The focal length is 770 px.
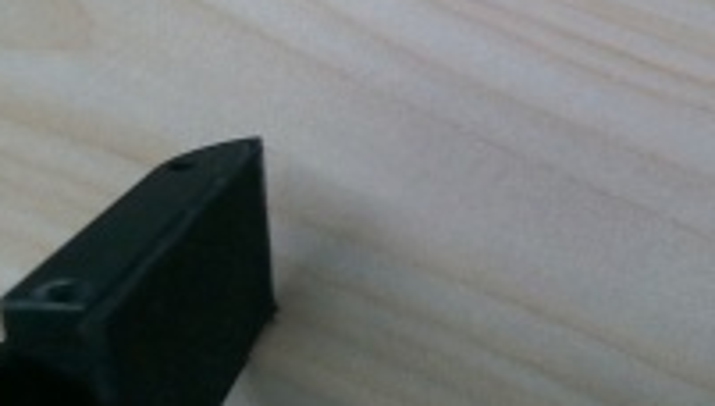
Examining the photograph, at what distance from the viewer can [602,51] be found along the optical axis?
0.380 ft

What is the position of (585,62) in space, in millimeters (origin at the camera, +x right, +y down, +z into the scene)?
(35, -22, 116)

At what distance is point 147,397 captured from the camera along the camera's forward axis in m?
0.067

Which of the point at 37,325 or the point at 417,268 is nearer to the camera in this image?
the point at 37,325

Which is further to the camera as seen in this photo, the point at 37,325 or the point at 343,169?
the point at 343,169

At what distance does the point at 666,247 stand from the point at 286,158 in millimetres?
56

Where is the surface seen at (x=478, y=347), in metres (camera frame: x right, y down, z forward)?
(0.016, 0.019, 0.101)

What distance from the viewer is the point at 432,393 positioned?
0.328ft

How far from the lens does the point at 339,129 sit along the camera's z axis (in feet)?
0.385

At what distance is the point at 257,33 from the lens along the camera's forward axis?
0.127m

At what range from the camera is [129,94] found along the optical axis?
0.412 ft

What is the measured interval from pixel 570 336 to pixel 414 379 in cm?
2.1

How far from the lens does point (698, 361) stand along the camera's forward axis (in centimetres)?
9.6

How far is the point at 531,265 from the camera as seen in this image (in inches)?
4.12

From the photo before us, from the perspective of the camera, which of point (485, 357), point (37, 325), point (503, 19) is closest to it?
point (37, 325)

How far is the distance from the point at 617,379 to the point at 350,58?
6.2 cm

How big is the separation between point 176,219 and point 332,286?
0.041m

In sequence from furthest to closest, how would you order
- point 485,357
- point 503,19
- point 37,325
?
1. point 503,19
2. point 485,357
3. point 37,325

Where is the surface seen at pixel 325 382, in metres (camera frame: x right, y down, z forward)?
(-0.003, 0.023, 0.103)

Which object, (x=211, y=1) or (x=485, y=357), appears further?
(x=211, y=1)

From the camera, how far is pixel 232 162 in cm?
8.1

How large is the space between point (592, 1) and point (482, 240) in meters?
0.045
